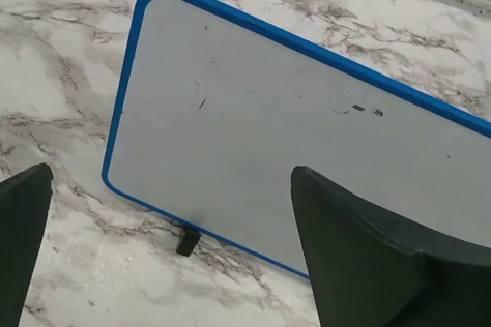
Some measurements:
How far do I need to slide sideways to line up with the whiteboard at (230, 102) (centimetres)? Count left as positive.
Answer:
-3.1
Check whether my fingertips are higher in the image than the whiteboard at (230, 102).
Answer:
no
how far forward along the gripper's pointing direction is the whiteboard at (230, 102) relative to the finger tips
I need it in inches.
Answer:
3.3
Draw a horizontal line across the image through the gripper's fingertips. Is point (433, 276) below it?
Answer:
yes
